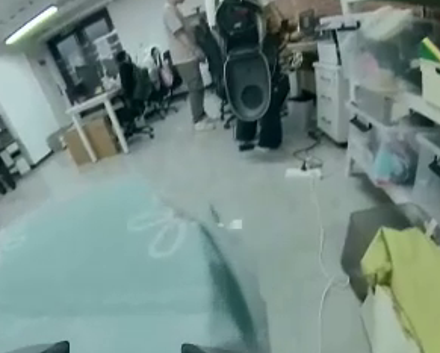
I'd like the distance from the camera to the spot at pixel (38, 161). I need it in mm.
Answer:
~3640 mm
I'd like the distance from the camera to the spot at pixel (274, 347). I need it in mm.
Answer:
~687 mm
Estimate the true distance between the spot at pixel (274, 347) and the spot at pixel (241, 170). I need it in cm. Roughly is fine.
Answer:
~129 cm
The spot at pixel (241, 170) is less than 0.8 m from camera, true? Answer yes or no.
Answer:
no
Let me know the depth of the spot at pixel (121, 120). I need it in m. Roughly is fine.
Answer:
~2.88 m
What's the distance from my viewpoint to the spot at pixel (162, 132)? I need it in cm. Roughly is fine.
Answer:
~314 cm
